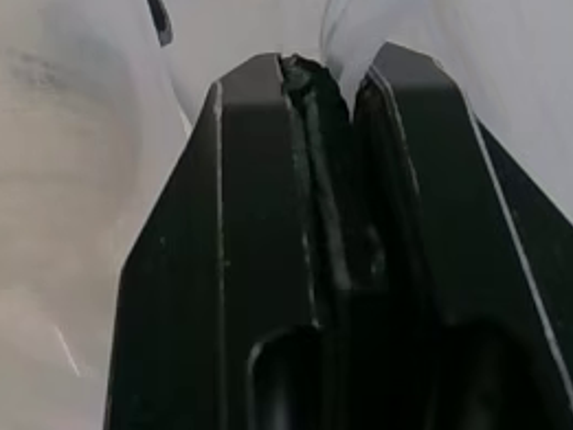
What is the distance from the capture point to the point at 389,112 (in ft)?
0.231

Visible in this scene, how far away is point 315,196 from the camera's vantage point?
6.8 cm

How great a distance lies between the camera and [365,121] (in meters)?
0.073

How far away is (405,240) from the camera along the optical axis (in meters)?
0.064

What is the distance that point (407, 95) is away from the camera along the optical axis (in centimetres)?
7.2

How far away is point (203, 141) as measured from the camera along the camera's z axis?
0.070m

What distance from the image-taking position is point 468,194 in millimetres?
65

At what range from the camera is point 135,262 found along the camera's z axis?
64 mm

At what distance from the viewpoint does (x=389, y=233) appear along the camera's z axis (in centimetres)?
6.6

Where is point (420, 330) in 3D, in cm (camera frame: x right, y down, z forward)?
(0.9, 0.8, 6.1)
